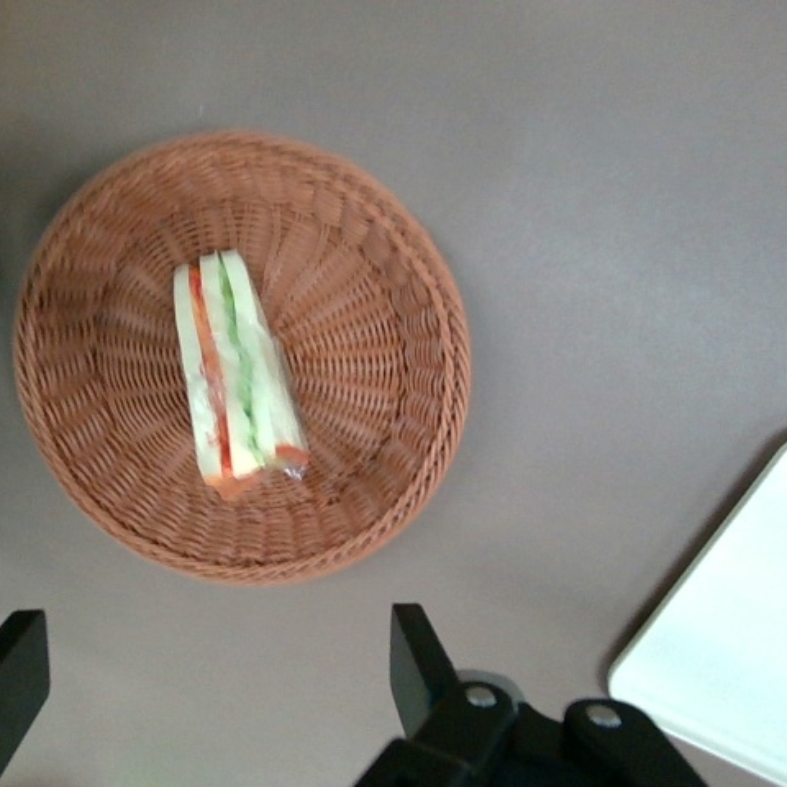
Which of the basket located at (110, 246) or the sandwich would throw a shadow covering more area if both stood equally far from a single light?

the basket

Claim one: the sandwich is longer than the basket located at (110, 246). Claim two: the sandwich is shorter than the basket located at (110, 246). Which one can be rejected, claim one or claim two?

claim one

